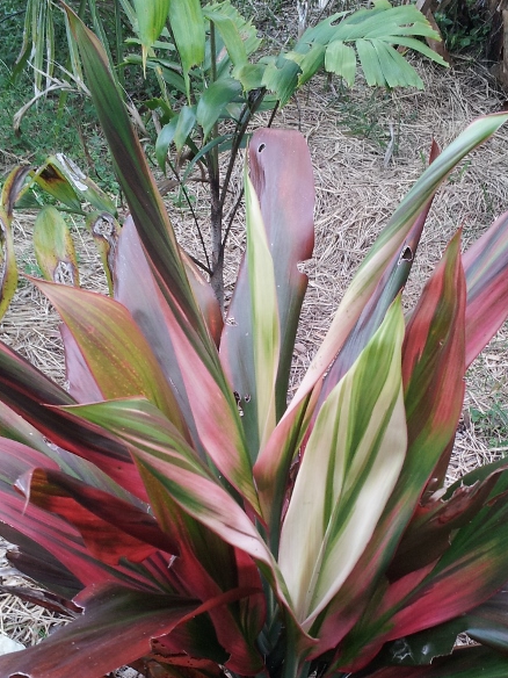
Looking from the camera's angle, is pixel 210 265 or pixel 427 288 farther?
pixel 210 265

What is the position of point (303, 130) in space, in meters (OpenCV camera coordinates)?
(0.18, -0.73, 2.75)

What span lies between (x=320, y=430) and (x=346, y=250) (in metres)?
1.64

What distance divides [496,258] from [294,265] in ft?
0.84

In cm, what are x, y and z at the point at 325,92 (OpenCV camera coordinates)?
(28, -94, 300)

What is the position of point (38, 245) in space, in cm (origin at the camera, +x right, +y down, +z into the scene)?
(-41, -17, 149)

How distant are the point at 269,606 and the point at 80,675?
32cm

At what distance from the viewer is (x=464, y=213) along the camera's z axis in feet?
7.89

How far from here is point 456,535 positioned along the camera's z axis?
0.80m

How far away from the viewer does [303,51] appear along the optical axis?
1401 millimetres

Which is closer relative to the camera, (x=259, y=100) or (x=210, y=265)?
(x=259, y=100)

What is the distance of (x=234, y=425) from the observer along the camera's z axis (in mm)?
741

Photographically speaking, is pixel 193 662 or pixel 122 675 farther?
pixel 122 675

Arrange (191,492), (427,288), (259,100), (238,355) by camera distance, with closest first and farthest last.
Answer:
1. (191,492)
2. (427,288)
3. (238,355)
4. (259,100)

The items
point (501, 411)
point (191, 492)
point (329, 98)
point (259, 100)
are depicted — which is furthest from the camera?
point (329, 98)

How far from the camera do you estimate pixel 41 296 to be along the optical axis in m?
2.06

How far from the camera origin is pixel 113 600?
28.7 inches

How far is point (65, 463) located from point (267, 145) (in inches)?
19.8

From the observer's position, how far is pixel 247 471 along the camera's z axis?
0.74 meters

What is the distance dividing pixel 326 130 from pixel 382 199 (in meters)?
0.49

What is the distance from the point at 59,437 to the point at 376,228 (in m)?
1.74

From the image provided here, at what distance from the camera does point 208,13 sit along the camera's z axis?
4.54 feet

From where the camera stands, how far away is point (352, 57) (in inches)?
51.7
